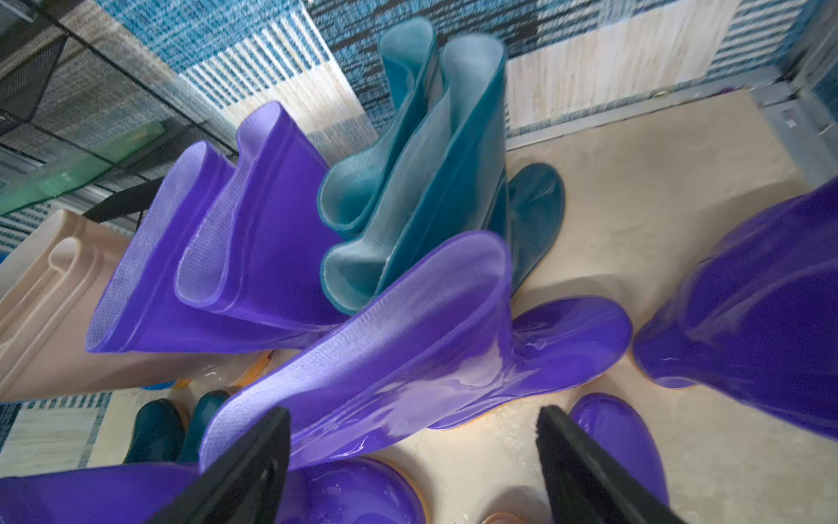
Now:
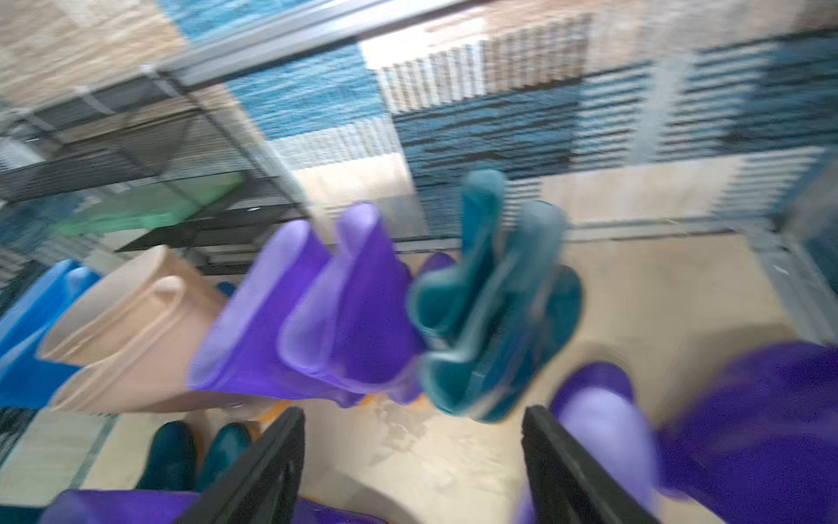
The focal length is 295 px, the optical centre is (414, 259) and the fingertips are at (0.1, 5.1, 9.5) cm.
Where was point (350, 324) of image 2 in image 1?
[265, 249]
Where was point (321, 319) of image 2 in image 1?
[220, 245]
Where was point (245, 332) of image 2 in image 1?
[143, 280]
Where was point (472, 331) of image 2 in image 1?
[386, 207]
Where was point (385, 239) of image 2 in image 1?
[303, 144]
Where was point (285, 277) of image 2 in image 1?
[186, 209]
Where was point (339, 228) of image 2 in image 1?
[241, 136]
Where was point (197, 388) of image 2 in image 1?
[96, 351]
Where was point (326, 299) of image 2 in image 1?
[225, 221]
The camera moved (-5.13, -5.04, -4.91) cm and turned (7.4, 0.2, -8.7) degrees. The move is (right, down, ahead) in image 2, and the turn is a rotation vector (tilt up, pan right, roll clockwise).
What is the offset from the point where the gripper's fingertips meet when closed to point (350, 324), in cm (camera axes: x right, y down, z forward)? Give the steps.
Same point in image 1: (265, 249)
Lens distortion: small
With the camera's turn undone = (265, 249) rotated by (-7.4, -0.2, 8.7) degrees = (264, 264)
Disparity in x = 264 - 350 = -86 px
Pixels from centre = 264 - 414 = -150 px
Depth = (focal length * move right - pixels from centre * move ahead) / disparity = (295 * (-5.13) - (-150) * (-4.91)) / (-86) = (-1513.35 - 736.5) / (-86) = -2249.85 / (-86) = 26.2 cm
Right of the camera ~ -5.7 cm
Down from the camera ~ 5.4 cm
From the fingertips = (right, down, depth) - fingertips = (-5.7, 5.4, 26.2) - (0.1, 5.1, 9.5) = (-5.8, 0.3, 16.7) cm
Between the fingers? no
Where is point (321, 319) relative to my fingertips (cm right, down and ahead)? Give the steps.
Same point in image 1: (220, 245)
Lens distortion: small
With the camera's turn undone = (220, 245) rotated by (-7.4, -0.2, 8.7) degrees = (221, 254)
Disparity in x = 221 - 321 = -100 px
Pixels from centre = 221 - 414 = -193 px
Depth = (focal length * move right - pixels from centre * move ahead) / disparity = (295 * (-5.13) - (-193) * (-4.91)) / (-100) = (-1513.35 - 947.63) / (-100) = -2460.98 / (-100) = 24.6 cm
Right of the camera ~ -7.8 cm
Down from the camera ~ 4.7 cm
From the fingertips = (right, down, depth) - fingertips = (-7.8, 4.7, 24.6) - (0.1, 5.1, 9.5) = (-7.9, -0.4, 15.1) cm
Between the fingers? no
